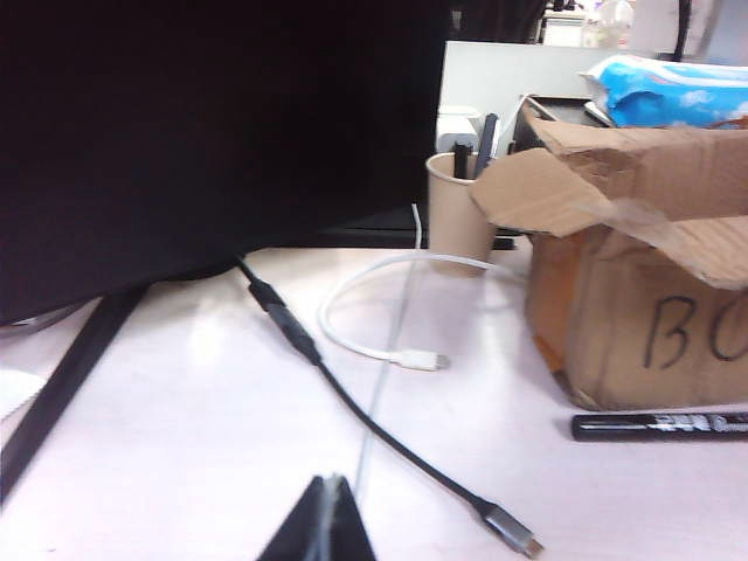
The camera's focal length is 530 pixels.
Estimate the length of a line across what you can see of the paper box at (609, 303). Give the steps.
Actual span: about 18.5 cm
Edges: (609, 129), (609, 408)
Apparent span = 408 - 129 = 279 px
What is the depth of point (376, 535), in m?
0.250
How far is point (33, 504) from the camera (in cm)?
25.7
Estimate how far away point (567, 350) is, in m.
0.323
